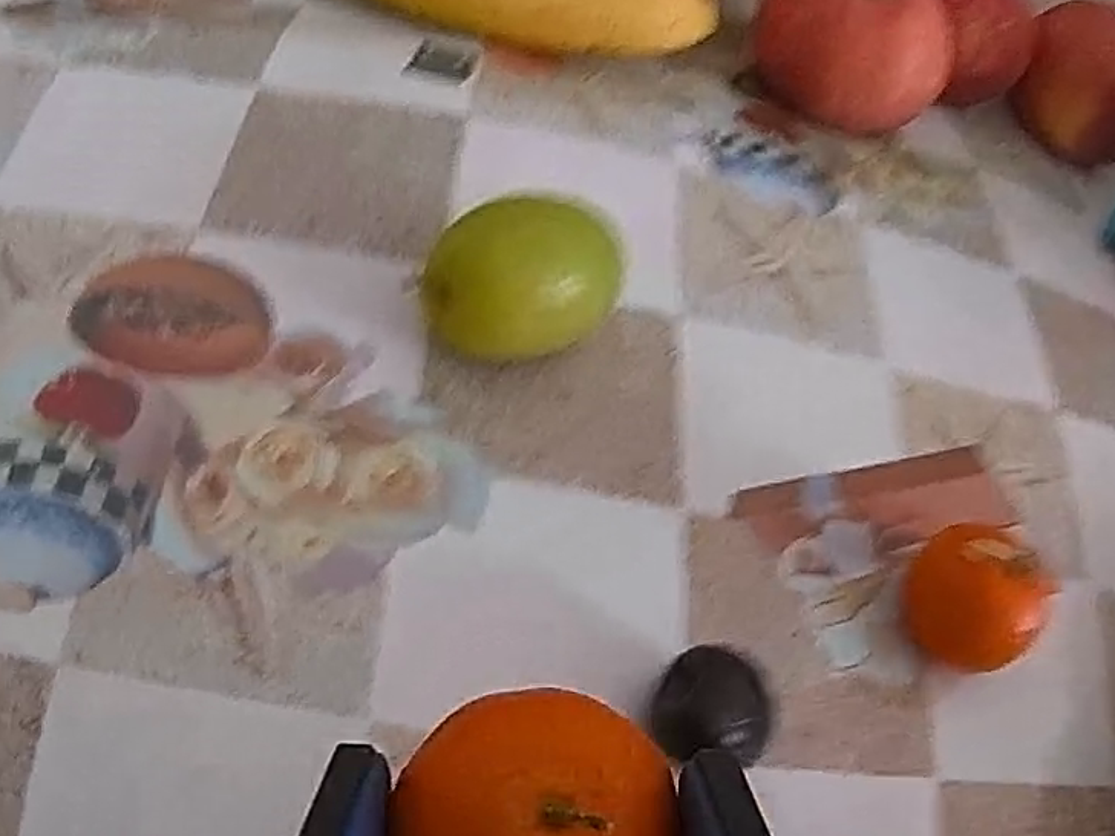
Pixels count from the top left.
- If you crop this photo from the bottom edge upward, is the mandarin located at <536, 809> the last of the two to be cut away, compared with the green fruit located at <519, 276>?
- No
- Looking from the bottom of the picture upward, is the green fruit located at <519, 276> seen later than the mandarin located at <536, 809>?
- Yes
